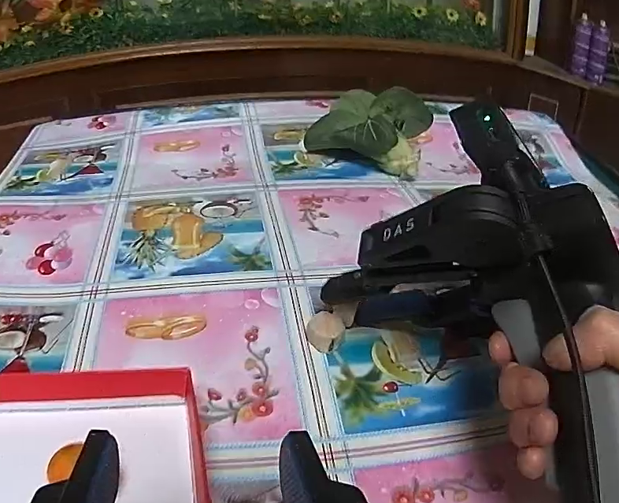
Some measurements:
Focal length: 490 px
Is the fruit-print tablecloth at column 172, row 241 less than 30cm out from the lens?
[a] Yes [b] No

b

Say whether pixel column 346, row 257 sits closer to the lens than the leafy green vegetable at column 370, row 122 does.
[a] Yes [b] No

a

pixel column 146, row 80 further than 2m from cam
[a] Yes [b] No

b

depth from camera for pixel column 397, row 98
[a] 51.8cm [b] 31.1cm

a

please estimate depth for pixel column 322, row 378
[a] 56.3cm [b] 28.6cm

b

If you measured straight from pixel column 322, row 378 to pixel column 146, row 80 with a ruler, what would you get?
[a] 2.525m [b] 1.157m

b

